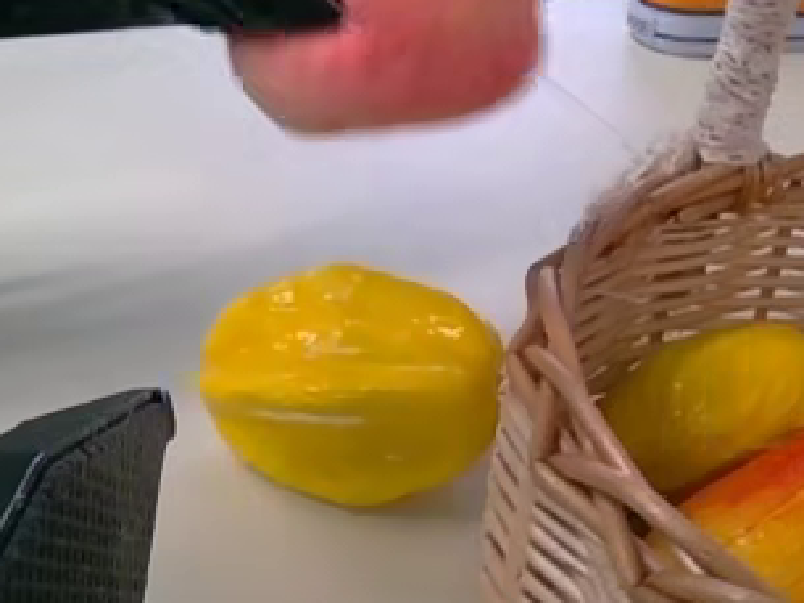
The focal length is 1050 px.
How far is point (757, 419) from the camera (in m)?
0.282
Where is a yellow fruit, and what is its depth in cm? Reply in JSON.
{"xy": [351, 377], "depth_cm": 27.6}
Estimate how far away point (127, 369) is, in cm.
35.4
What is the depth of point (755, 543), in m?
0.232
